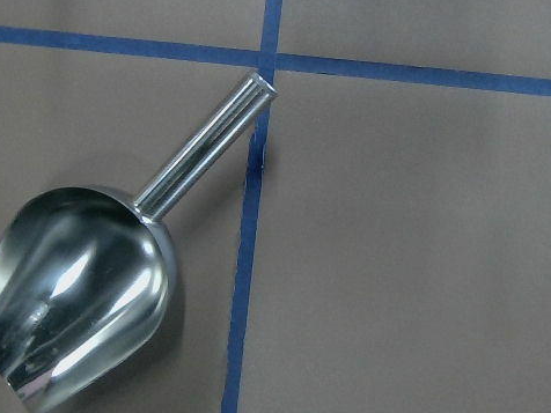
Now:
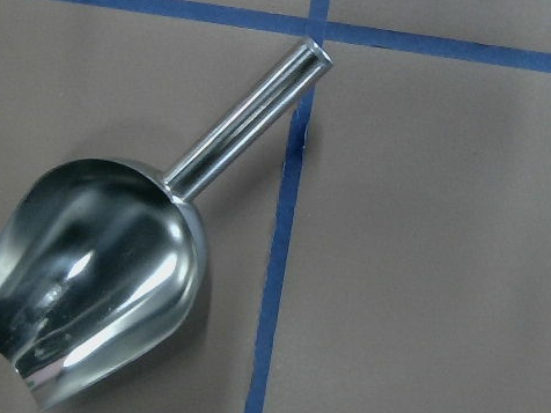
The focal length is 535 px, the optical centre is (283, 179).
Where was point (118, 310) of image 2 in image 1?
[99, 323]
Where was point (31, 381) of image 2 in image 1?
[22, 392]
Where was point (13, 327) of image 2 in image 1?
[4, 345]
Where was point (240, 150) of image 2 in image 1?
[200, 173]
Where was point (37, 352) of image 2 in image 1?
[28, 366]
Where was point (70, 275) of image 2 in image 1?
[54, 294]
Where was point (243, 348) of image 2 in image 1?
[217, 353]
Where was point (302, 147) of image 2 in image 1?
[261, 166]
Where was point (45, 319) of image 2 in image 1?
[33, 336]
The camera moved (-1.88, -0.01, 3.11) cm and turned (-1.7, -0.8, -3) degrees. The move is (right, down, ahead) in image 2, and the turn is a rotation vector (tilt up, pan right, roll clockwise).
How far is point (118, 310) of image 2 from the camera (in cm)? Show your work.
Match in image 1: (99, 323)
Lens distortion: small
With the camera's turn undone = (99, 323) rotated by (1.7, 0.8, 3) degrees = (102, 296)
Disparity in x = 102 - 118 = -16 px
Pixels from centre = 102 - 283 = -181 px
Depth = (focal length * move right - pixels from centre * move ahead) / disparity = (535 * (-1.88) - (-181) * 3.11) / (-16) = (-1005.8 - (-562.91)) / (-16) = -442.89 / (-16) = 27.7 cm
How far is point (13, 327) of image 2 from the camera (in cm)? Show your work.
Match in image 1: (4, 345)
Lens distortion: small
With the camera's turn undone = (4, 345) rotated by (1.7, 0.8, 3) degrees = (8, 312)
Disparity in y = 312 - 327 = -15 px
Pixels from centre = 312 - 179 = 133 px
Depth = (focal length * move down - pixels from centre * move ahead) / disparity = (535 * (-0.01) - 133 * 3.11) / (-15) = (-5.35 - 413.63) / (-15) = -418.98 / (-15) = 27.9 cm
